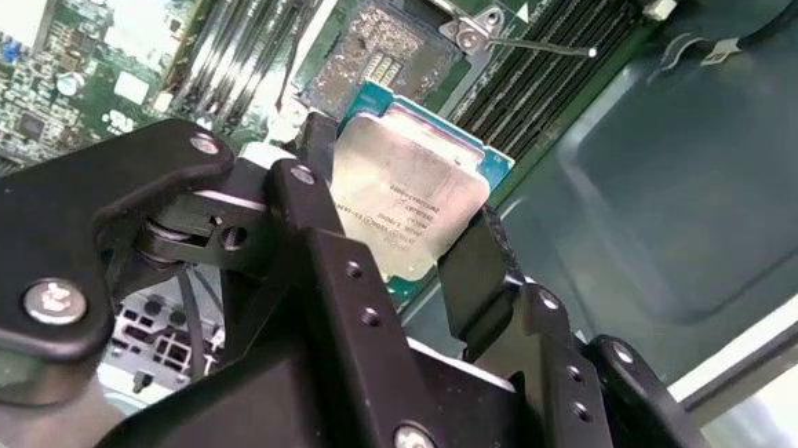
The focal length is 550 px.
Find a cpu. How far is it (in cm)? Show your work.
Location: (408, 206)
Edges: (334, 151), (463, 229)
Size in the image = sqrt((463 - 334)^2 + (229 - 151)^2) = 151 px
Real size ≈ 4.3 cm
Distance = focal length * real size / size in the image = 550 * 4.3 / 151 = 15.7 cm
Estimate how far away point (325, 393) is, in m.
0.073
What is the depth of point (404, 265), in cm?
16.0
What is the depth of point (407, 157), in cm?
14.1
